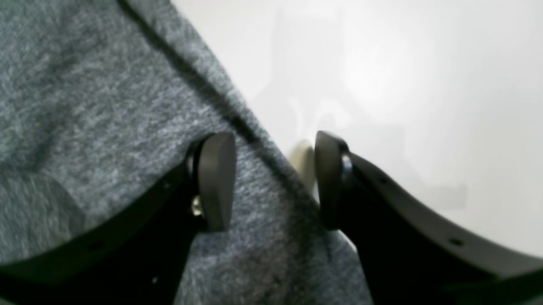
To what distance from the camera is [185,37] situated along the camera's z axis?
4.43 inches

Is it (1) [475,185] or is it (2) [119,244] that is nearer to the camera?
(2) [119,244]

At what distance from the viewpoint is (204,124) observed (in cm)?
11.7

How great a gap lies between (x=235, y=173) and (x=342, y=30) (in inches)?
3.54

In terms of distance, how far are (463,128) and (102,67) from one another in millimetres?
189

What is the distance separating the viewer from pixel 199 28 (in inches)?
4.50

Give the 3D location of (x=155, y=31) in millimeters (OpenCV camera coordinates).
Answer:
(-57, -60, 113)

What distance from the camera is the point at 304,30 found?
0.382 feet

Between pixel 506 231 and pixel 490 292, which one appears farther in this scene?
pixel 506 231

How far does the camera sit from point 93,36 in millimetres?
115

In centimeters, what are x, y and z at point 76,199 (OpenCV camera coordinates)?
(-8.9, 2.1, 10.5)

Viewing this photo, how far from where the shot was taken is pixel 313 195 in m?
0.118

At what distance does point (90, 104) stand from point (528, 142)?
9.11 inches

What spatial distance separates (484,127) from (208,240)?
0.156 meters

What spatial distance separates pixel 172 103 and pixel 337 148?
0.084 meters

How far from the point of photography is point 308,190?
0.118 meters

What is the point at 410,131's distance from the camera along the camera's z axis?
0.120m

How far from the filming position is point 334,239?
0.336 feet

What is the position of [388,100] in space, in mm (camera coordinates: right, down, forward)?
(60, -27, 119)

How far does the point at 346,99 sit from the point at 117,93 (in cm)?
11.6
